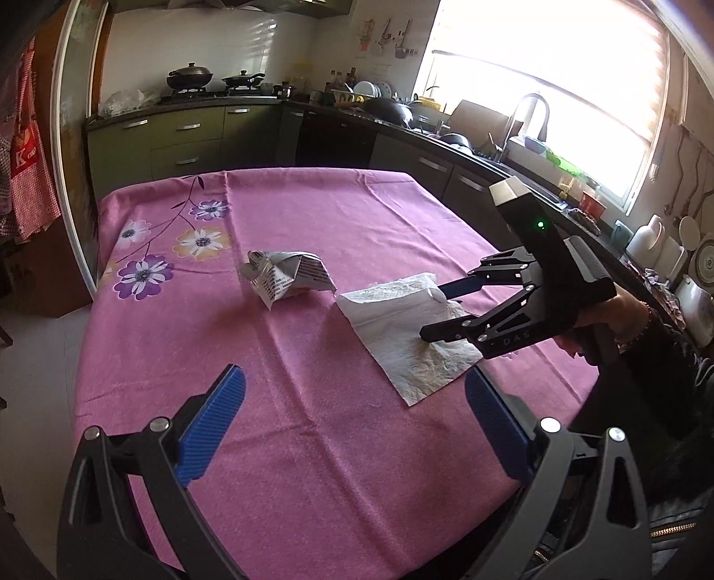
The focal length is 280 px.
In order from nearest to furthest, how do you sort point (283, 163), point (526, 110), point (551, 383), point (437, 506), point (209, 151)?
point (437, 506) < point (551, 383) < point (526, 110) < point (209, 151) < point (283, 163)

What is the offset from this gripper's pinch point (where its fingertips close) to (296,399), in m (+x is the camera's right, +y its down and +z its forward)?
(-0.041, 0.040, 0.051)

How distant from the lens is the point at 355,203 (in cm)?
45.5

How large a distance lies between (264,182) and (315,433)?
40.3cm

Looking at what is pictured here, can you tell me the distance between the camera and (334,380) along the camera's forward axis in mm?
201

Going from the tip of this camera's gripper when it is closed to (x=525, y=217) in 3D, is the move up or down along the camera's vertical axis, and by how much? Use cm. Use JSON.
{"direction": "up", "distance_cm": 8.3}

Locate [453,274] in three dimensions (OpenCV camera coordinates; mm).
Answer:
(134, -25, 353)

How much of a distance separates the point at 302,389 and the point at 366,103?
1370 millimetres

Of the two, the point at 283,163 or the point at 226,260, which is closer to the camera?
the point at 226,260

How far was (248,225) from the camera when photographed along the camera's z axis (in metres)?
0.34

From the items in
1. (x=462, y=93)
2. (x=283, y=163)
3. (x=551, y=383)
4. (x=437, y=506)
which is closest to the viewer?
(x=437, y=506)

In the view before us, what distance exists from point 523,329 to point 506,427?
124mm

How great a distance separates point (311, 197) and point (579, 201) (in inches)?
48.13

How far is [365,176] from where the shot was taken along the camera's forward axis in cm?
52.6

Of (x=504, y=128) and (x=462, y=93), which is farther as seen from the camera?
(x=462, y=93)

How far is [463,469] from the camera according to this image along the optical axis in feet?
0.53

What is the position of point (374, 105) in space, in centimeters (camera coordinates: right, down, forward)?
(9.8, -90.2, 110.2)

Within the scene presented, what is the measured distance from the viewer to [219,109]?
1.23 m

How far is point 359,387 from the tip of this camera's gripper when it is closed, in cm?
7.9

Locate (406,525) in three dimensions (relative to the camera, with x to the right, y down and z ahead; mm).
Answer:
(33, 147, 125)

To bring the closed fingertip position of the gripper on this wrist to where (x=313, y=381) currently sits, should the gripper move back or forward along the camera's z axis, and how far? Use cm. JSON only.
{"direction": "forward", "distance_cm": 6.6}

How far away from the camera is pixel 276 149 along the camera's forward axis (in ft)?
5.49

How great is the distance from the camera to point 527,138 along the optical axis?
3.368 ft

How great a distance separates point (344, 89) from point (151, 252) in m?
1.65

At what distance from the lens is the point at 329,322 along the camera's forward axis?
24.4 centimetres

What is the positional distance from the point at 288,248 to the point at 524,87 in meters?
1.58
